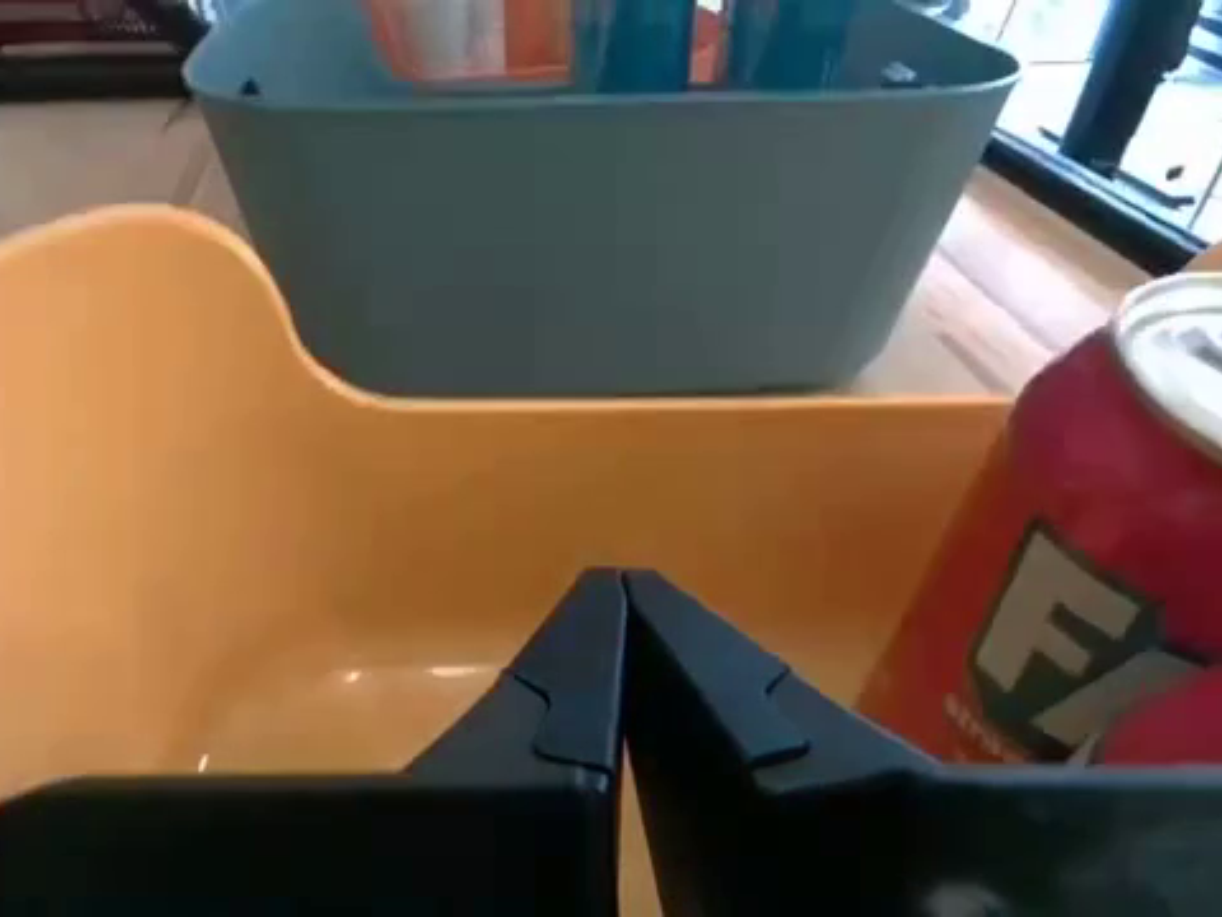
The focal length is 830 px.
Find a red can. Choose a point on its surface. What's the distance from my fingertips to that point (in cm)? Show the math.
Where the fingertips would meet: at (629, 602), depth ≈ 10.9 cm
Red can: at (1141, 561), depth ≈ 10.5 cm
Ahead = object depth - fingertip depth = 10.5 - 10.9 = -0.4 cm
Right of the fingertips ≈ 6.6 cm
Down from the fingertips ≈ -0.6 cm
Distance = √(ahead² + right² + down²) = √((-0.4)² + 6.6² + (-0.6)²) = 6.6 cm
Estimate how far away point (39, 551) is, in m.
0.14
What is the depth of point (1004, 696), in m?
0.12
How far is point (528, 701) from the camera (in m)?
0.07
